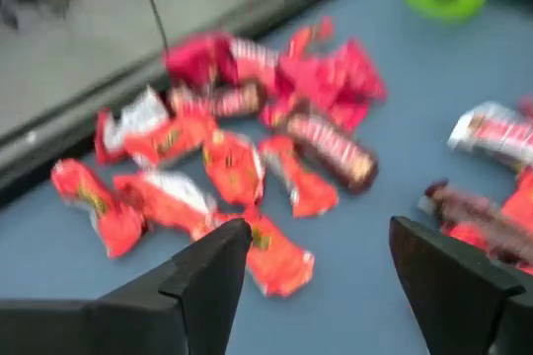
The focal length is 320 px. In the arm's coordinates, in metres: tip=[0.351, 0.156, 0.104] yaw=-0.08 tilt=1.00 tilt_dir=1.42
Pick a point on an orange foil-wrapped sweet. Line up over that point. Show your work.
Orange foil-wrapped sweet: at (118, 222)
Going straight down, the gripper lands at: (286, 318)
Offset right in the image ≈ -0.110 m
Offset up in the image ≈ 0.051 m
Image right, in the arm's axes = (cos(yaw), sin(yaw)) = (cos(-0.08), sin(-0.08)) = (0.997, -0.080)
Image up, in the arm's axes = (-sin(yaw), cos(yaw)) = (0.080, 0.997)
Move = offset right * image right + offset up * image up = -0.110 * (0.997, -0.080) + 0.051 * (0.080, 0.997) = (-0.106, 0.060) m
Target = tip + move = (0.351, 0.156) + (-0.106, 0.060) = (0.245, 0.216) m
Length of the move = sqrt((-0.106)^2 + 0.060^2) = 0.122 m
Lined up before the move (within 0.02 m)? 0.122 >= 0.02, so no
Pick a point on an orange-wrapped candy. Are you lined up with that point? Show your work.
Orange-wrapped candy: at (158, 148)
Going straight down, the gripper lands at: (286, 318)
Offset right in the image ≈ -0.098 m
Offset up in the image ≈ 0.112 m
Image right, in the arm's axes = (cos(yaw), sin(yaw)) = (cos(-0.08), sin(-0.08)) = (0.997, -0.080)
Image up, in the arm's axes = (-sin(yaw), cos(yaw)) = (0.080, 0.997)
Move = offset right * image right + offset up * image up = -0.098 * (0.997, -0.080) + 0.112 * (0.080, 0.997) = (-0.089, 0.120) m
Target = tip + move = (0.351, 0.156) + (-0.089, 0.120) = (0.262, 0.276) m
Length of the move = sqrt((-0.089)^2 + 0.120^2) = 0.149 m
Lined up (within 0.02 m)? 0.149 >= 0.02, so no
